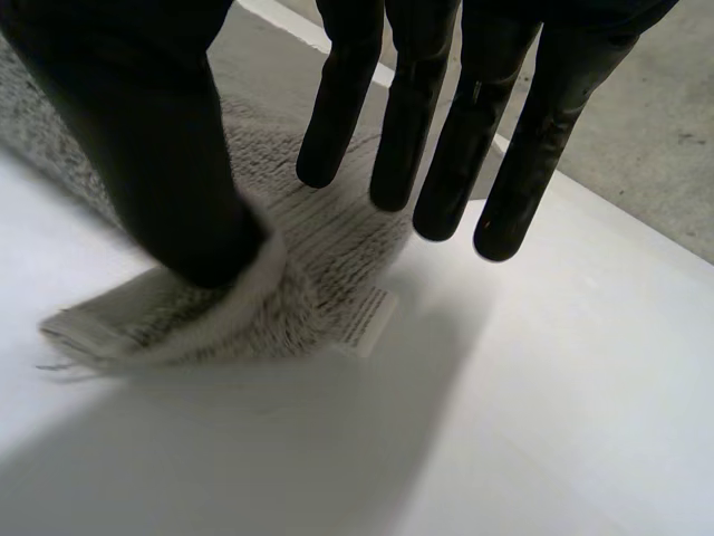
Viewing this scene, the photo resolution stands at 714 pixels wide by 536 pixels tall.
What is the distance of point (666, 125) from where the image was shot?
52.9 cm

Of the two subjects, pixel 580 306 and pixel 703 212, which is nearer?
pixel 580 306

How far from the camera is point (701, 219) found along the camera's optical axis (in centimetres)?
54.1

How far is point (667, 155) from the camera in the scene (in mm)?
537

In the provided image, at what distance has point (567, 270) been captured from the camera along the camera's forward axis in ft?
1.293

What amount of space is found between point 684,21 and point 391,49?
36.2 cm

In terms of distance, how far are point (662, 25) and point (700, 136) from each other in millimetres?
137

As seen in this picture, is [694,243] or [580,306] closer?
[580,306]

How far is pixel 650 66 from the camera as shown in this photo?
1.701ft

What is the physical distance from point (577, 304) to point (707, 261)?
31.4 cm

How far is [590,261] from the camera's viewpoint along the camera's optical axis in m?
0.421

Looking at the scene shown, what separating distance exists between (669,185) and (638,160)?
0.049m

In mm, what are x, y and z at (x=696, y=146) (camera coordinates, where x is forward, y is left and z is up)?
(521, -411, 141)

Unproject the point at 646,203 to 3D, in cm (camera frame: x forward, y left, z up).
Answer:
(56.4, -38.0, 7.8)

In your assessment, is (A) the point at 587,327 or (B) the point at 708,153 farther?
(B) the point at 708,153

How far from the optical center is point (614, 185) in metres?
0.575

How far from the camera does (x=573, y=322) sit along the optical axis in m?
0.343

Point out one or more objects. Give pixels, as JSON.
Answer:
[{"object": "small white label", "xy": [374, 318]}]
